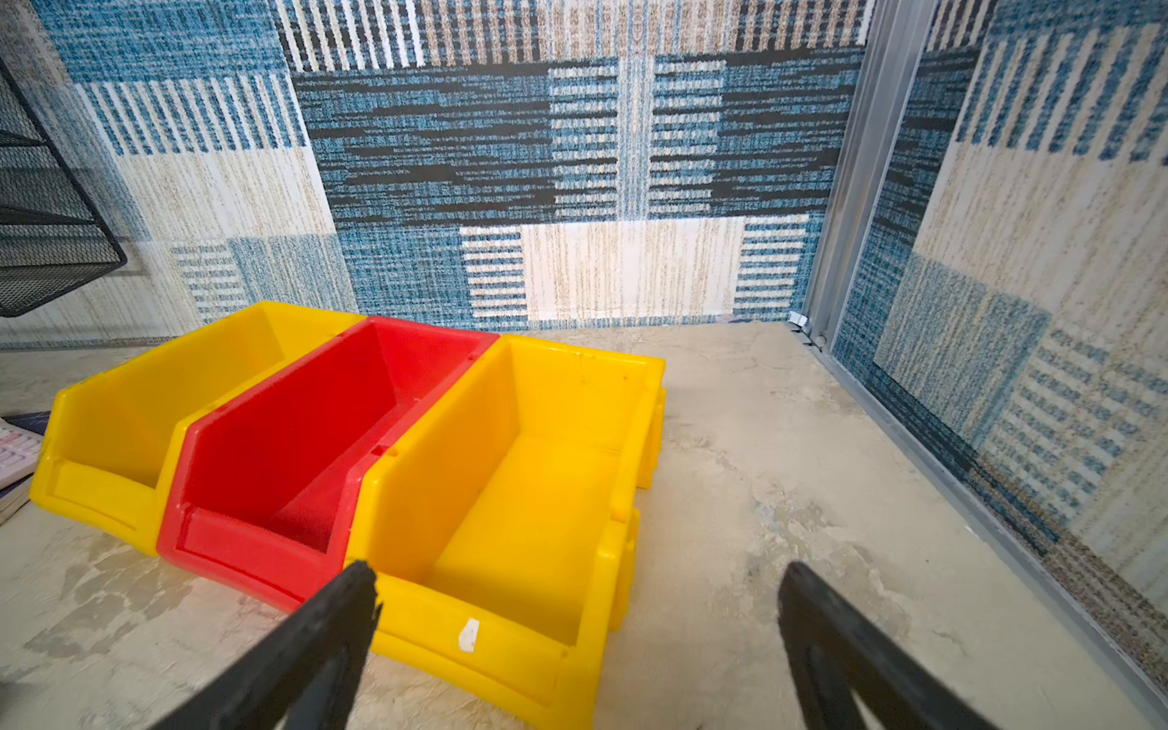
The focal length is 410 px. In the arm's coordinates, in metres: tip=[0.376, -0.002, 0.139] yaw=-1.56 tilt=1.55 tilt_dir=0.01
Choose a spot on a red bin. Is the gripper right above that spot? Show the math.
Red bin: at (303, 455)
Going straight down, the gripper lands: below the image
Error right in the image ~ -0.189 m
Error up in the image ~ 0.163 m
Image right, in the arm's axes = (cos(yaw), sin(yaw)) = (cos(-1.56), sin(-1.56)) = (0.011, -1.000)
Image up, in the arm's axes = (-sin(yaw), cos(yaw)) = (1.000, 0.011)
Move = error right * image right + error up * image up = -0.189 * (0.011, -1.000) + 0.163 * (1.000, 0.011) = (0.161, 0.191) m
Goal = tip + move = (0.376, -0.002) + (0.161, 0.191) = (0.537, 0.189) m
Length of the move = sqrt(0.161**2 + 0.191**2) = 0.250 m
Lined up (within 0.02 m)? 0.250 >= 0.02, so no
